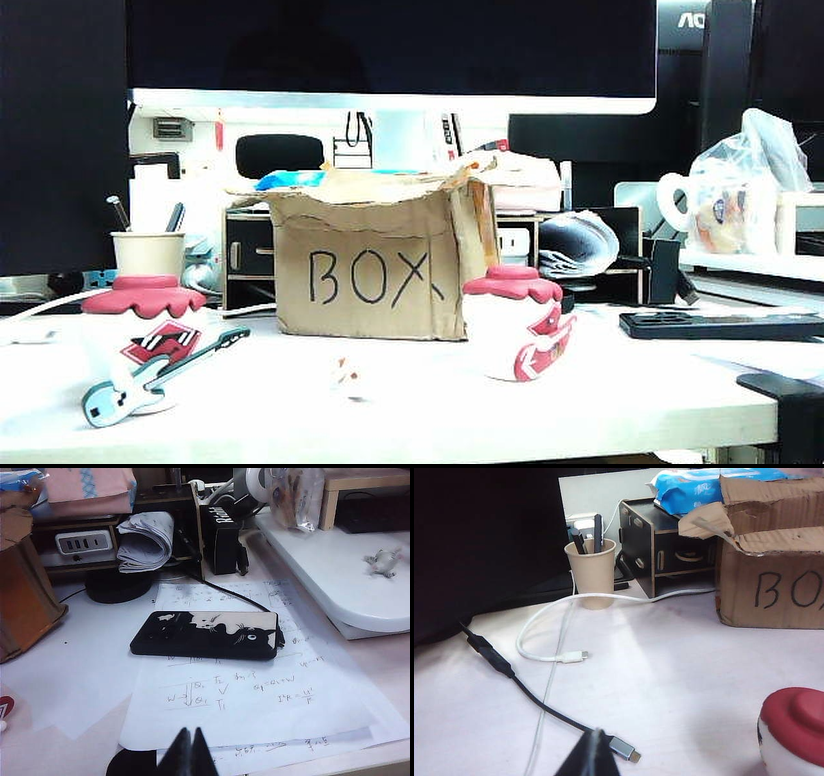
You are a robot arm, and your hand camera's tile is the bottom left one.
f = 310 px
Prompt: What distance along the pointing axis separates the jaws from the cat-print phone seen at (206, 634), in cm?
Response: I'd say 23 cm.

